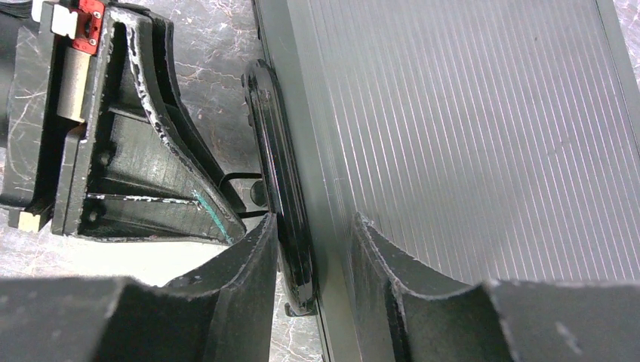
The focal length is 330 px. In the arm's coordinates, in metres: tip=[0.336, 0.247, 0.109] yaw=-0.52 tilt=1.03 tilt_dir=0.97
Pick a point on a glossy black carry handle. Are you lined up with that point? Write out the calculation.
Glossy black carry handle: at (263, 96)
Going straight down, the gripper lands at: (313, 218)
Gap right in the picture ≈ -0.025 m
Gap up in the picture ≈ 0.058 m
Picture right, in the arm's axes = (cos(yaw), sin(yaw)) = (cos(-0.52), sin(-0.52)) = (0.868, -0.497)
Picture up, in the arm's axes = (-sin(yaw), cos(yaw)) = (0.497, 0.868)
Move = gap right × picture right + gap up × picture up = -0.025 × (0.868, -0.497) + 0.058 × (0.497, 0.868) = (0.007, 0.063) m
Goal = tip + move = (0.336, 0.247) + (0.007, 0.063) = (0.343, 0.310) m
Distance to move = √(0.007² + 0.063²) = 0.063 m
Lined up (within 0.02 m)? 0.063 ≥ 0.02, so no
